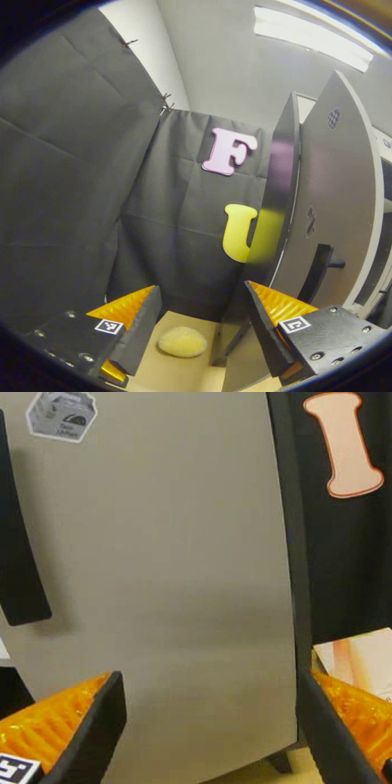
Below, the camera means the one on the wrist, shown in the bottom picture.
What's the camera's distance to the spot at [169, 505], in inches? About 10.1 in.
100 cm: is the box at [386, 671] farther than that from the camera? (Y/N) N
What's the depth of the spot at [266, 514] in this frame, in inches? Close to 11.4 in.
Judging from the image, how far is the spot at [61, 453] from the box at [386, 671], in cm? About 59.6 cm.
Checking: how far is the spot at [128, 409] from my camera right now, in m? It's 0.221 m away.
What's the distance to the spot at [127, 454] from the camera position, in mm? 233 mm or so.
